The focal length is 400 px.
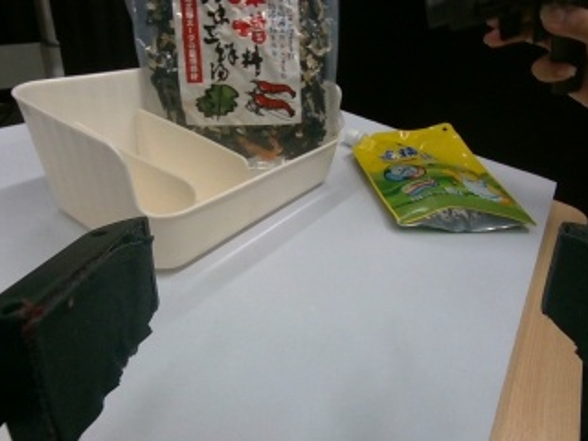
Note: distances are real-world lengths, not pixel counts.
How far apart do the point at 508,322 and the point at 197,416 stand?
0.210m

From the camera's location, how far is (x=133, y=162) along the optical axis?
0.893ft

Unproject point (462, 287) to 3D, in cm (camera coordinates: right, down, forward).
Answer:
(12.7, 5.1, 29.5)

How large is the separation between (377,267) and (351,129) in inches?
11.24

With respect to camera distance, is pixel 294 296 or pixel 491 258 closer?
pixel 294 296

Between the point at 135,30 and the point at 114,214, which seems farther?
the point at 135,30

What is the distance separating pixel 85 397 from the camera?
0.224ft

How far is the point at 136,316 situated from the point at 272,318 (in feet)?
0.562

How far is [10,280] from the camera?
25.0 cm

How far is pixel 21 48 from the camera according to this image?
152.0 cm

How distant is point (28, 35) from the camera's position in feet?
5.154

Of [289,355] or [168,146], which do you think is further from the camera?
[168,146]

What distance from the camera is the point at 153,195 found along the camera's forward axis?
272 millimetres

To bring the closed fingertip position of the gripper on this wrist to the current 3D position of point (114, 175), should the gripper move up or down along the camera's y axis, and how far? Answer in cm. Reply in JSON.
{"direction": "up", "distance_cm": 3.3}

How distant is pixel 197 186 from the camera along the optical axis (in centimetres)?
32.4

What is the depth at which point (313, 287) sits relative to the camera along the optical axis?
0.276 m

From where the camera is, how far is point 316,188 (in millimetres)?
395

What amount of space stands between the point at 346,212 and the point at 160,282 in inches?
6.89

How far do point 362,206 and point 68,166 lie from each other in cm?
24.0

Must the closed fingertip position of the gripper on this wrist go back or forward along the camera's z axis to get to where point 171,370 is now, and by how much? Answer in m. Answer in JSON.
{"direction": "forward", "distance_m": 0.098}

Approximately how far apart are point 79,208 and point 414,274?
247 mm

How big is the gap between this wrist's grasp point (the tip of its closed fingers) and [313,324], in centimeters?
14.7

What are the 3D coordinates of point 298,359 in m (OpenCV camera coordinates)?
(0.003, 0.078, 0.225)

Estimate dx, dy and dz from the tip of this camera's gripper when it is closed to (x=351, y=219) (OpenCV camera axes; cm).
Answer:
(3.7, -0.8, 24.1)

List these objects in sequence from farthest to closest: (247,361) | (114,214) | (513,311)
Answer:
(513,311)
(114,214)
(247,361)

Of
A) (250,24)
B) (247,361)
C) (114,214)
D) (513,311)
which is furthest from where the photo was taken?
(250,24)

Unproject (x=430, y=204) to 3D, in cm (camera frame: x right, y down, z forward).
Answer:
(12.1, -1.4, 34.7)
